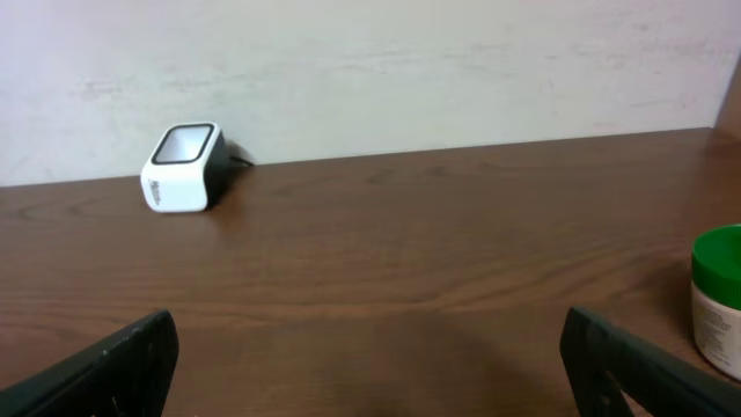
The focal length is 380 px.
Question: Say whether the arm needs to shift left or right to align with the green-lidded jar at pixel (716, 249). Reply in plain English.
Answer: The answer is right.

Question: In the direction the gripper is pointing, how far off is the green-lidded jar in cm? Reply in plain English.
Answer: Something like 13.8 cm.

